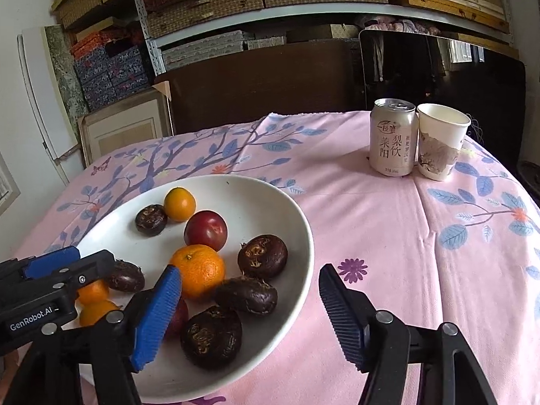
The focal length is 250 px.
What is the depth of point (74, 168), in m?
1.199
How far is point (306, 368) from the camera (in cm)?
13.6
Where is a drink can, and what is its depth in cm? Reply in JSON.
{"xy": [394, 119], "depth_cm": 23.3}
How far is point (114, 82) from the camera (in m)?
1.109
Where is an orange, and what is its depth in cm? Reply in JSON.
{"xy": [201, 267], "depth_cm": 17.3}
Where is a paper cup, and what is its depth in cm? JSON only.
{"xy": [443, 124], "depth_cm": 19.9}
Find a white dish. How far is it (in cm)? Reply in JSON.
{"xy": [252, 207], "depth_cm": 25.7}
